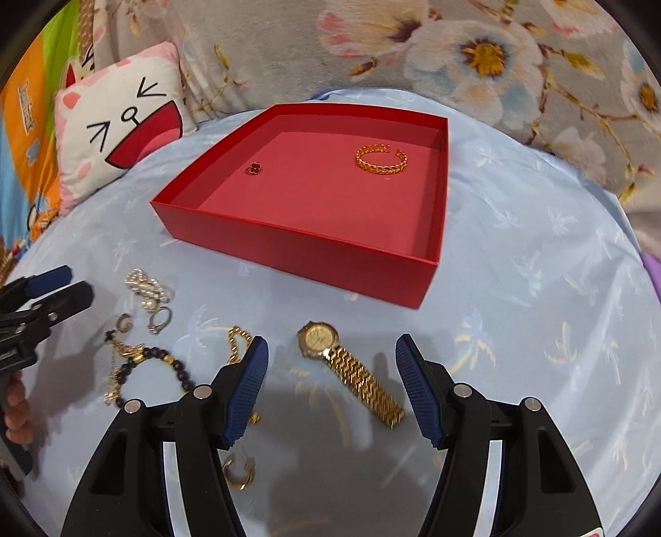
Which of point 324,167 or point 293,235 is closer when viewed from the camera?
point 293,235

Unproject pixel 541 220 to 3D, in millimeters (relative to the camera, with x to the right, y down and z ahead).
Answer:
(235, -64, 210)

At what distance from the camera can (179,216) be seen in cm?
18.3

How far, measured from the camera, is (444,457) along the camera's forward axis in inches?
3.99

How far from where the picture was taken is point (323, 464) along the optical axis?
0.105 meters

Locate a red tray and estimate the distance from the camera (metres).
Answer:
[289,256], 0.168 metres

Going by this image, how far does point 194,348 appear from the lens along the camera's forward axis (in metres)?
0.148

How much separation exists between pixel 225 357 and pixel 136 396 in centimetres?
7.7

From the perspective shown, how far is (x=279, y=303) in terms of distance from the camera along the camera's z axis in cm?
17.1

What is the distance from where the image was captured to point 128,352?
139 millimetres

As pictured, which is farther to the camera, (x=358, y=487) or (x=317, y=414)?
(x=317, y=414)

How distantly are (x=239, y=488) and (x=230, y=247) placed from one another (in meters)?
0.168

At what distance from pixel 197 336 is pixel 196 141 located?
0.384 metres

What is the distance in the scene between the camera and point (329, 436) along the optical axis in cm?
11.5

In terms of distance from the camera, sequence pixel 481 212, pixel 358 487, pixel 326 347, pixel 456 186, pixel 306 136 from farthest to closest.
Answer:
pixel 306 136, pixel 456 186, pixel 481 212, pixel 326 347, pixel 358 487

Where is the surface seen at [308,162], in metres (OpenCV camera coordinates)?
(-0.027, -0.136, 0.280)

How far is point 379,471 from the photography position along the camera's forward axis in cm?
10.1

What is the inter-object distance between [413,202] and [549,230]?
165 millimetres
